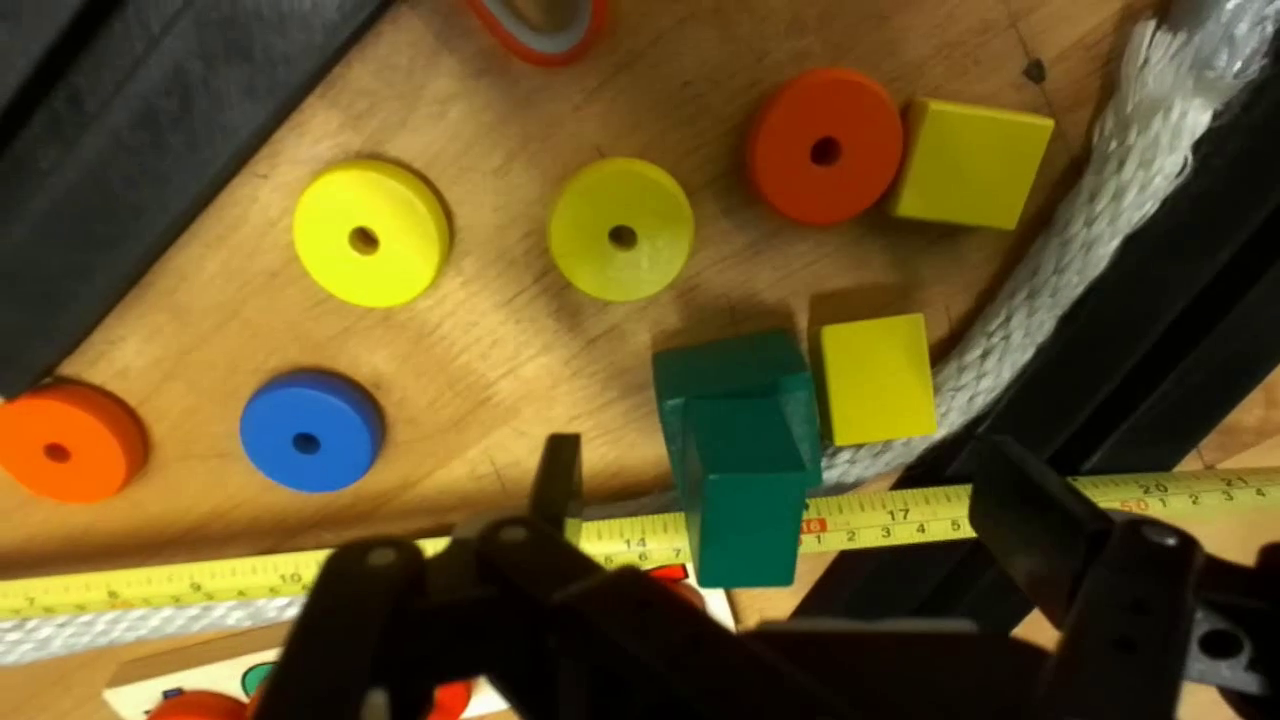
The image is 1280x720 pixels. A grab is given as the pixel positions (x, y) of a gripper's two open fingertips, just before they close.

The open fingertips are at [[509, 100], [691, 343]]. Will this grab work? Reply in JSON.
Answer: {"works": false, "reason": "blocked"}

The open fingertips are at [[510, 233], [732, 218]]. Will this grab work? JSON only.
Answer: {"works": true}

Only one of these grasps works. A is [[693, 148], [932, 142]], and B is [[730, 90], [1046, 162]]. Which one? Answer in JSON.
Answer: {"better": "B", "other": "finger_hits_object"}

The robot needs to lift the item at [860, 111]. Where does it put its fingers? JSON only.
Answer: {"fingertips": [[854, 256], [920, 29]]}

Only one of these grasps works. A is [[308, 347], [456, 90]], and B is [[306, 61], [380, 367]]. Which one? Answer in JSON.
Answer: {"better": "A", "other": "blocked"}

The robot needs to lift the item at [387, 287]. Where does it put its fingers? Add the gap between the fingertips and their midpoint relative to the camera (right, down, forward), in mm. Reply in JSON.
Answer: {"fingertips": [[314, 295], [445, 157]], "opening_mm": 53, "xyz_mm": [-68, -35, 187]}

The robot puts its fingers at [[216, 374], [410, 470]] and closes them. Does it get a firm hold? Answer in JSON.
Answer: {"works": true}

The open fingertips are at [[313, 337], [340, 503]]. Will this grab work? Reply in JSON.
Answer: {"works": true}

